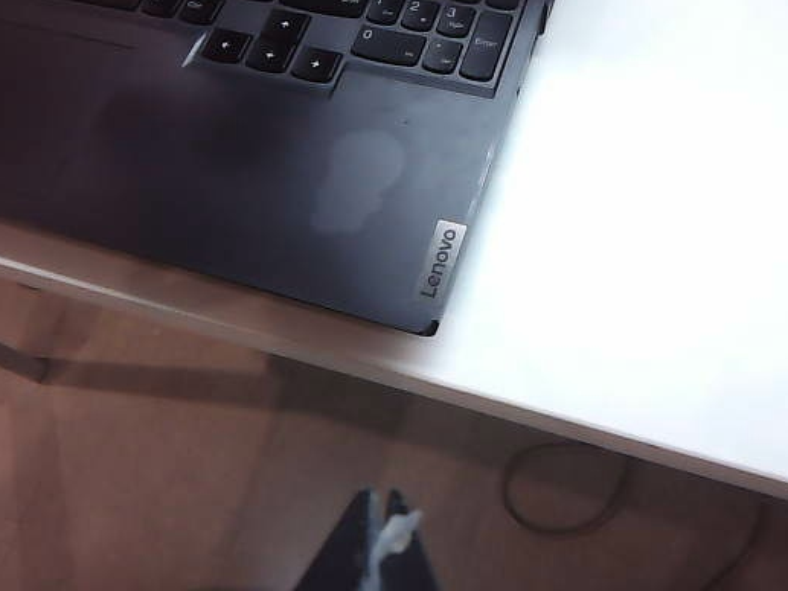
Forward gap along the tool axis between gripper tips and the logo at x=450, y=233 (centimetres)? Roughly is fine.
14

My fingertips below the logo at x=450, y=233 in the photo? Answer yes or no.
yes

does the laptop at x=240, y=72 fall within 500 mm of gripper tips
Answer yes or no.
yes

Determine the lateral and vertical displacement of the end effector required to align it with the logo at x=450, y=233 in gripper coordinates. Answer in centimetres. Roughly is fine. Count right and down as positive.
1, 5

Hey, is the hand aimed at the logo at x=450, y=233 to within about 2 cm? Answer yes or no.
no

